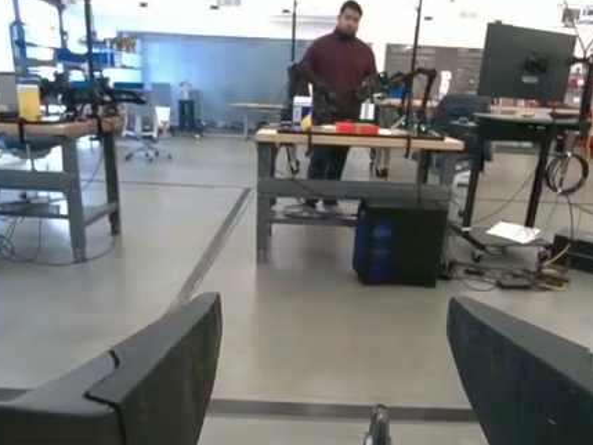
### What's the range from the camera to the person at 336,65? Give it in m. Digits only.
2.9

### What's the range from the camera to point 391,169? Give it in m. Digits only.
2.7

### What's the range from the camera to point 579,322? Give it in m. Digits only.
1.9

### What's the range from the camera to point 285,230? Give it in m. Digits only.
3.1

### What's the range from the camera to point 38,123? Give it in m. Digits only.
2.5

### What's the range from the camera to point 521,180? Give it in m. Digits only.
3.7

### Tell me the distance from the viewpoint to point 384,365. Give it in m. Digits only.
1.7

